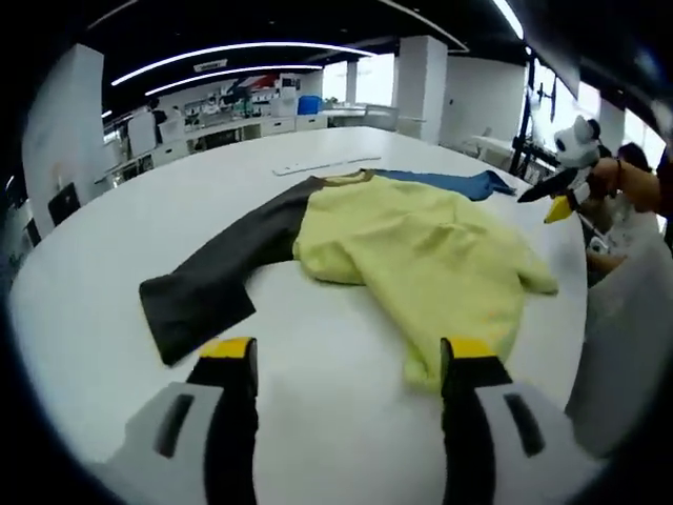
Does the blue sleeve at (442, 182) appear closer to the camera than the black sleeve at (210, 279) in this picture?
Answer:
No
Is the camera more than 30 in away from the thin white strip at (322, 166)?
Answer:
No
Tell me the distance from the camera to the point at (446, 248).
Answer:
Around 8.8 in
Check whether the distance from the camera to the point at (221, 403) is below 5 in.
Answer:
Yes
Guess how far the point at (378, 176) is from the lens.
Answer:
Around 16.9 in
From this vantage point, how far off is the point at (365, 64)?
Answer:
Around 178.4 in
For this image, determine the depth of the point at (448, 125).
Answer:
Around 165.1 in
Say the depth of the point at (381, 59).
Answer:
Around 162.9 in
